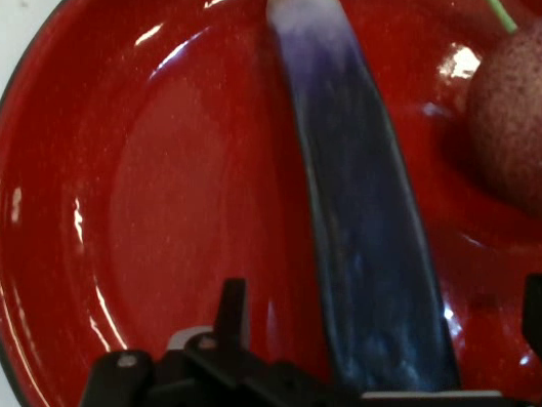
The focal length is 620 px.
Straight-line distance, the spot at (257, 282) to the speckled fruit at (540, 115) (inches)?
4.3
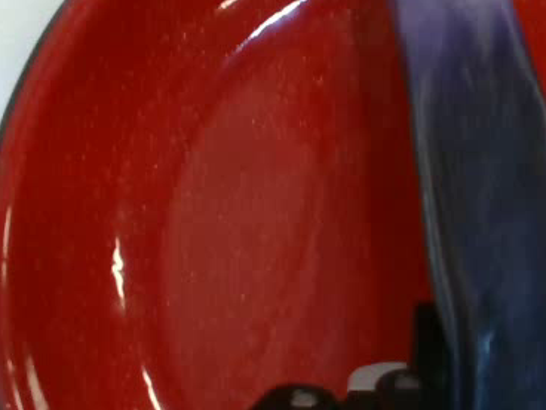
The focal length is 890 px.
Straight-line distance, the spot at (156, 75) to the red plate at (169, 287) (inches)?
2.4
